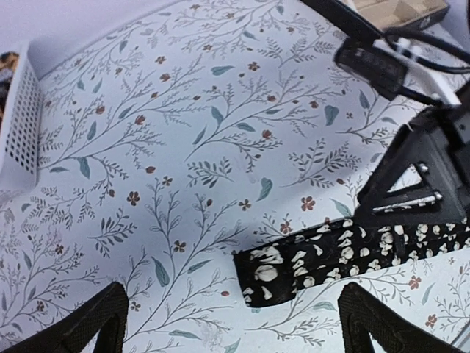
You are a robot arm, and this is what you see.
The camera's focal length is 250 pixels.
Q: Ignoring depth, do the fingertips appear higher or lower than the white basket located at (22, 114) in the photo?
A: lower
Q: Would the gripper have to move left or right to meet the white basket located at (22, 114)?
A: left
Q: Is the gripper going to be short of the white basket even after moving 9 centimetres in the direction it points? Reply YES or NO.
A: YES
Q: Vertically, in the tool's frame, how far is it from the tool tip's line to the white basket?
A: 5.0 centimetres up
